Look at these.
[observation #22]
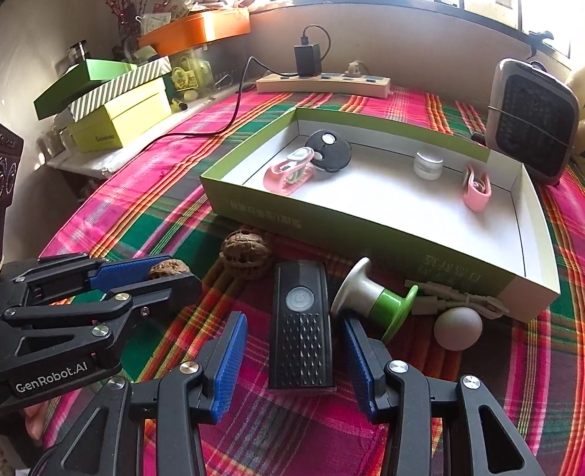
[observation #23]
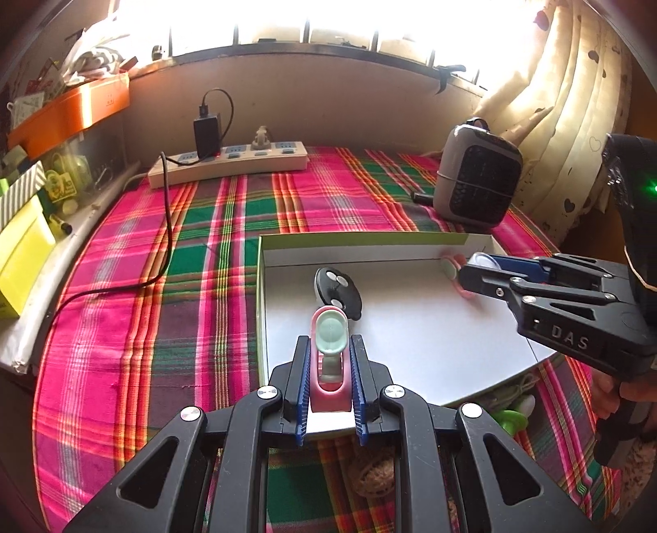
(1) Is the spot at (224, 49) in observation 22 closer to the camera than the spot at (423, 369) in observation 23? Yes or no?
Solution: no
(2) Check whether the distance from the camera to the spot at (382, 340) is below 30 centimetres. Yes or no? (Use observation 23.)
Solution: yes
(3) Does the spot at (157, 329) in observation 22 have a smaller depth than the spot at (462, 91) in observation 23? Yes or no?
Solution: yes
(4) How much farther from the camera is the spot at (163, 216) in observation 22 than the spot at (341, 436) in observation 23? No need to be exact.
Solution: 8 centimetres
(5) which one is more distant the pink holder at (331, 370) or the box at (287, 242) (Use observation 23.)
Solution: the box
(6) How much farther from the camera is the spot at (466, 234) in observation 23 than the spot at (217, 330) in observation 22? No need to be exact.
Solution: 10 centimetres
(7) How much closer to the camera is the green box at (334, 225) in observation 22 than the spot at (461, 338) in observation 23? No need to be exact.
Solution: 5 centimetres
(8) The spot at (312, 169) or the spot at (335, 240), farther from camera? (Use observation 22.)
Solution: the spot at (312, 169)
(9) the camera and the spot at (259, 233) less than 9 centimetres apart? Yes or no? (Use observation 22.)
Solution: no
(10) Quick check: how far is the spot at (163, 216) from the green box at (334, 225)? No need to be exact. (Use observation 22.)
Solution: 15 centimetres
